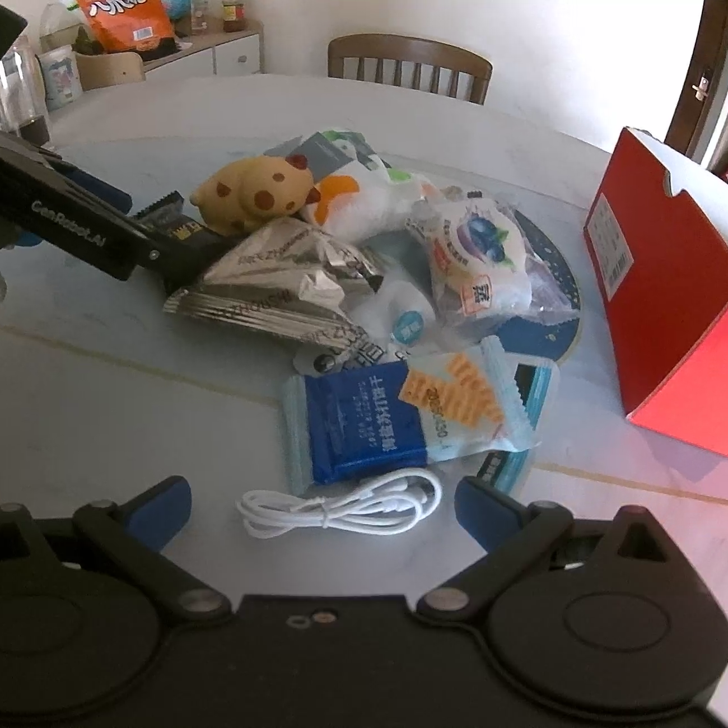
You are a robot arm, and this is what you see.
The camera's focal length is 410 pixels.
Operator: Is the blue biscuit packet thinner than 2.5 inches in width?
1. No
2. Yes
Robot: 2.
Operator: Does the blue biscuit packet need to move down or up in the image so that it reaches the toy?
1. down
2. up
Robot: 2.
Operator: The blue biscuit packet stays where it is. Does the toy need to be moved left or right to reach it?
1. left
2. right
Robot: 2.
